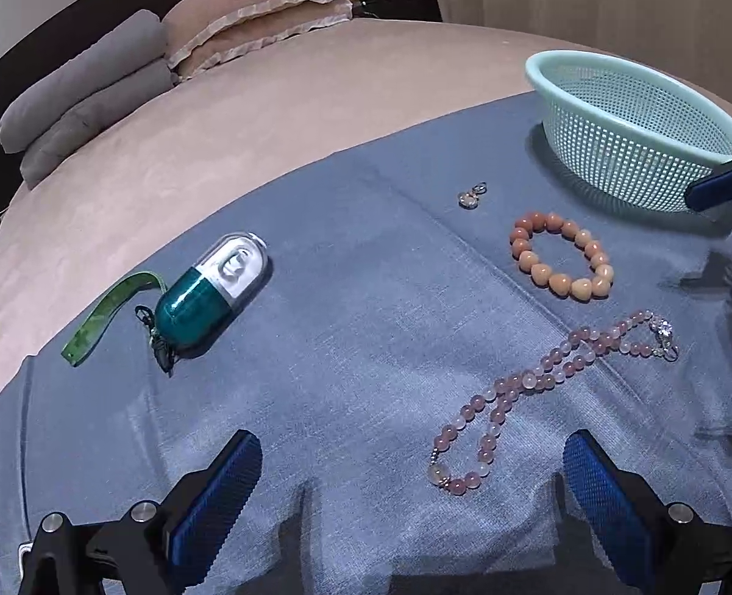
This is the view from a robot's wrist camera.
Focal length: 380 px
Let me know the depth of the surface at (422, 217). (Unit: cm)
~23.8cm
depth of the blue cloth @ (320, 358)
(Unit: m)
~0.182m
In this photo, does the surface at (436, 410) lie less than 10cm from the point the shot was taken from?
no
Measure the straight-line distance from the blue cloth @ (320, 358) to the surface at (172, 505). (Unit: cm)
~11.8cm
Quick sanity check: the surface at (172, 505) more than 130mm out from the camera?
no
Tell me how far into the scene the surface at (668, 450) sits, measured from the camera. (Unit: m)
~0.113m
